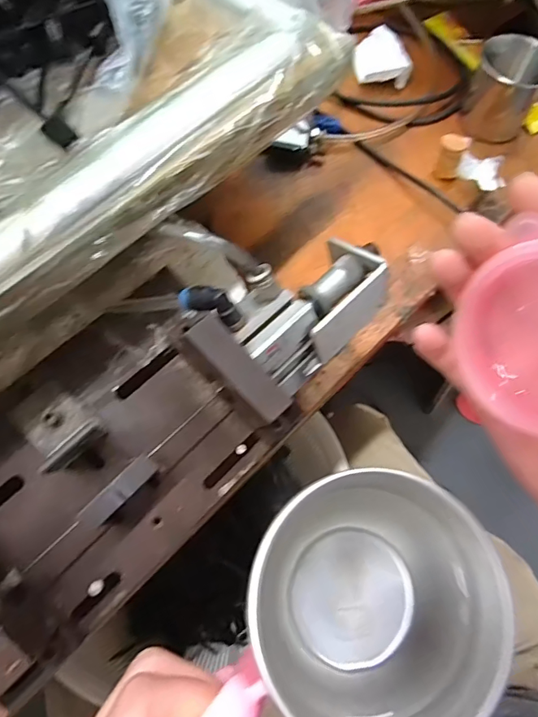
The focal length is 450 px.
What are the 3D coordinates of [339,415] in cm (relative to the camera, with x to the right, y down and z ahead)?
(8.9, 7.1, 55.1)

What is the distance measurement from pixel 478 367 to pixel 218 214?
0.306 m

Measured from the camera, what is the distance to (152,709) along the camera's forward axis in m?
0.126

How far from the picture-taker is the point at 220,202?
430 millimetres

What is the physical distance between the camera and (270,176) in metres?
0.453

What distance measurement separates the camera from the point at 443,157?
43.6 cm

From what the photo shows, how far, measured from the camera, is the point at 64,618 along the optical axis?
27.4 cm

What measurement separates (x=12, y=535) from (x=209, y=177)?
24.5 centimetres

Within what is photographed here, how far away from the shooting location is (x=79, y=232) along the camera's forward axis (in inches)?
9.77

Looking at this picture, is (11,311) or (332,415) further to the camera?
(332,415)

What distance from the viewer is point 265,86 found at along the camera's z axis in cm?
28.7

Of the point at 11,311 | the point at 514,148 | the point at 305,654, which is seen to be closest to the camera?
the point at 305,654

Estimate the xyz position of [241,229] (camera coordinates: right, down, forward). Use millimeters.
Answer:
(-24, -119, 423)

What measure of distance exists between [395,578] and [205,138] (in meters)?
0.253

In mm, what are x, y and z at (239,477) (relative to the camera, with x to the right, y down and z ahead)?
(-20, 83, 319)

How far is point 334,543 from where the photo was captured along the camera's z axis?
7.27 inches

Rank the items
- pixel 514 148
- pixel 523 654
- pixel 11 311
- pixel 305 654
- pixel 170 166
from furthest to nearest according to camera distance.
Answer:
pixel 514 148 → pixel 523 654 → pixel 170 166 → pixel 11 311 → pixel 305 654

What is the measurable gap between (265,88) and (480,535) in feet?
0.913

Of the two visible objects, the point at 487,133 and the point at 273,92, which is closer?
the point at 273,92

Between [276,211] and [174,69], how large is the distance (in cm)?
15.5

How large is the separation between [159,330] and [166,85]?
0.157 metres

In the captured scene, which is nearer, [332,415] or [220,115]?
[220,115]

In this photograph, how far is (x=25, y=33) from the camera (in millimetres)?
290
